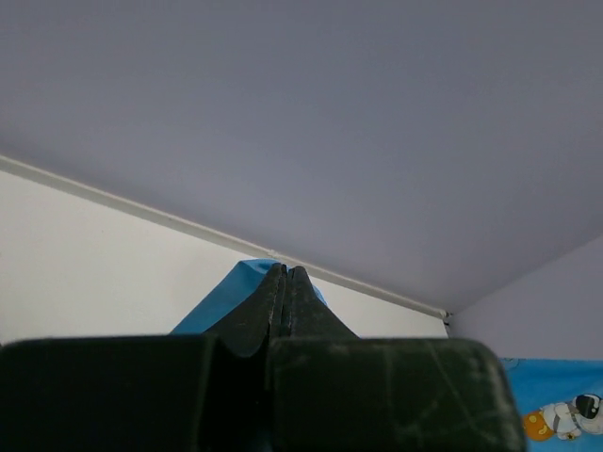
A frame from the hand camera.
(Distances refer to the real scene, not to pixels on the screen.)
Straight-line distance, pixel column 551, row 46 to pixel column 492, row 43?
7.9 cm
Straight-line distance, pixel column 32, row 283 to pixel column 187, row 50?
34.7 cm
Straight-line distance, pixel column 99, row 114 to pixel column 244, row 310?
51.5 cm
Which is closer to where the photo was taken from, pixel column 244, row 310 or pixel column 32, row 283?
Pixel column 244, row 310
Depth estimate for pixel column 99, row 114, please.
50.0 cm
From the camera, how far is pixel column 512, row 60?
47.3 cm
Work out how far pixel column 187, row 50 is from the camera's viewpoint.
44.3 cm
